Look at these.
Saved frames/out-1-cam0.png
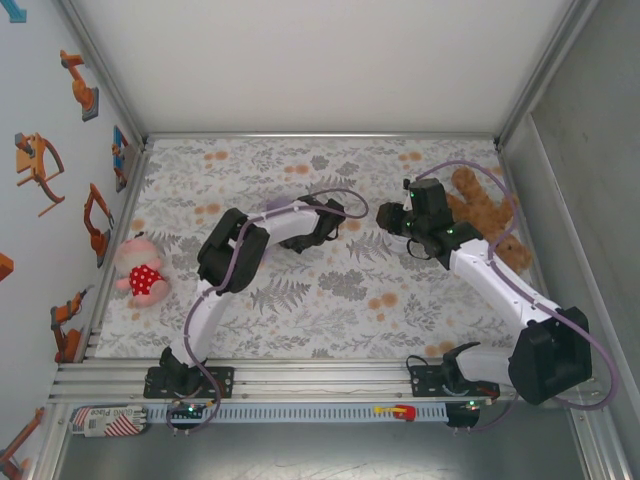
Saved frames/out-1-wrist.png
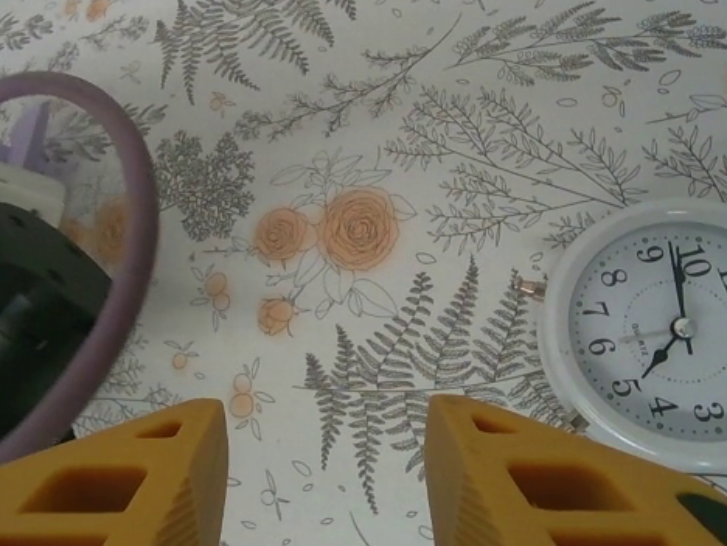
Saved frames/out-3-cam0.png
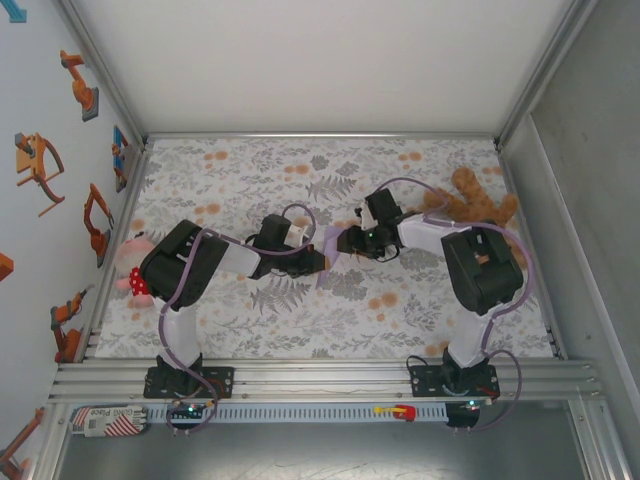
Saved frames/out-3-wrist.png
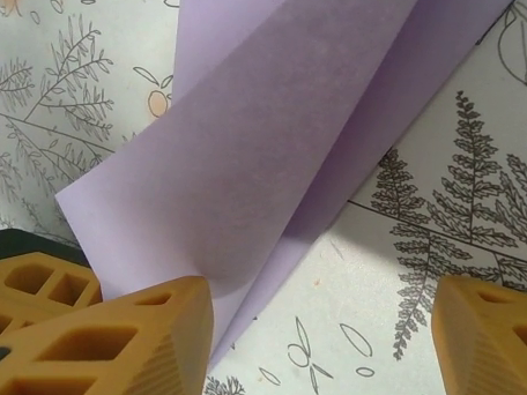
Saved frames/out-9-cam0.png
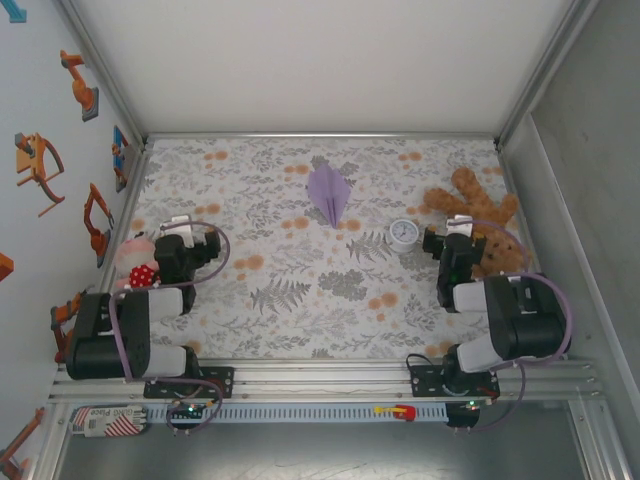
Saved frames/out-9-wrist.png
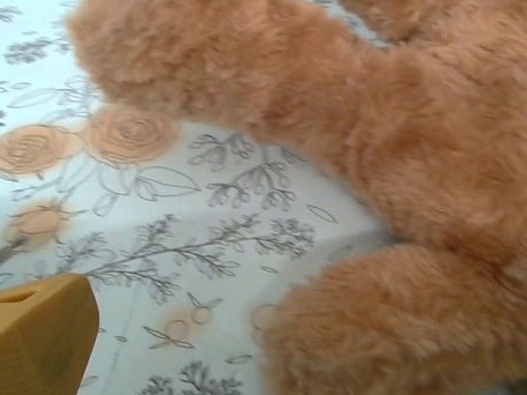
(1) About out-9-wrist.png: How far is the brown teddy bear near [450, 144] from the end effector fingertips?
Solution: About 71 mm
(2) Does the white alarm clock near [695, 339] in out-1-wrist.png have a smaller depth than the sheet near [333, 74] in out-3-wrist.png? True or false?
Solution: False
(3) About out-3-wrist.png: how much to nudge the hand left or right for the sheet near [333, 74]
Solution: Right: 1 mm
